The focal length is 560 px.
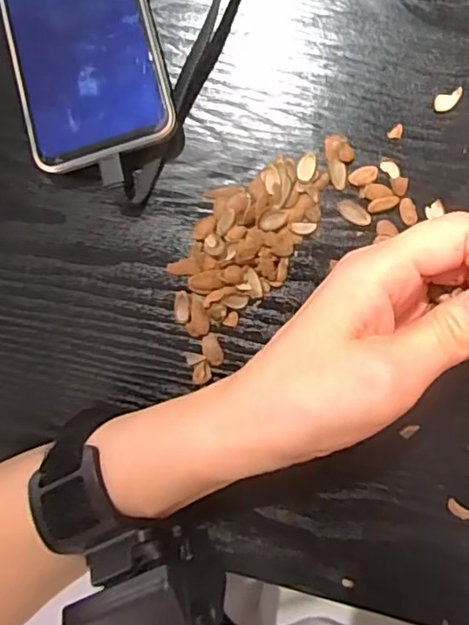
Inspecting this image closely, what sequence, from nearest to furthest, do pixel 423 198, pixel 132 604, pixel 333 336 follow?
pixel 333 336
pixel 132 604
pixel 423 198

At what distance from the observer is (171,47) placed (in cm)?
28.7

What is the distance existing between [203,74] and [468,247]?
0.168m

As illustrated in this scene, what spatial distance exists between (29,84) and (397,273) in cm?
21.2

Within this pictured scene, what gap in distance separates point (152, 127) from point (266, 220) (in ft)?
0.245

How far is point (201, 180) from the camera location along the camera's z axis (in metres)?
0.289

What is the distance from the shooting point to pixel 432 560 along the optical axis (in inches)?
11.56

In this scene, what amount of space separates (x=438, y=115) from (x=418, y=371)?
0.150 metres

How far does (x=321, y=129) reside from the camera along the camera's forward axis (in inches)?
11.04

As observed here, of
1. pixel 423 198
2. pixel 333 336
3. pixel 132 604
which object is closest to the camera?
pixel 333 336

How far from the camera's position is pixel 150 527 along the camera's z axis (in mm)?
256

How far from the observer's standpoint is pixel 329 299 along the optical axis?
0.208 metres

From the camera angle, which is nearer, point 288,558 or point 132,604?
point 132,604

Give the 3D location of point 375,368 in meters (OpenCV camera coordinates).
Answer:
(0.048, 0.017, 0.192)

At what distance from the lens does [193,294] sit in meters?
0.295

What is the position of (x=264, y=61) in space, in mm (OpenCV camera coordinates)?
(16, -136, 282)

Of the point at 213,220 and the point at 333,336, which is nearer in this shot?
the point at 333,336

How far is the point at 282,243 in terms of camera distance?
0.934ft

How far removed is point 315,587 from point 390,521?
0.161 feet

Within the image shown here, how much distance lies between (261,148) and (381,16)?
0.095 metres

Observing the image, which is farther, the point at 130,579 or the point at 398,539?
the point at 398,539

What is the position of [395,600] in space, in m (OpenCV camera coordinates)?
(0.079, 0.134, 0.296)

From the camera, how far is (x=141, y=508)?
0.242 meters
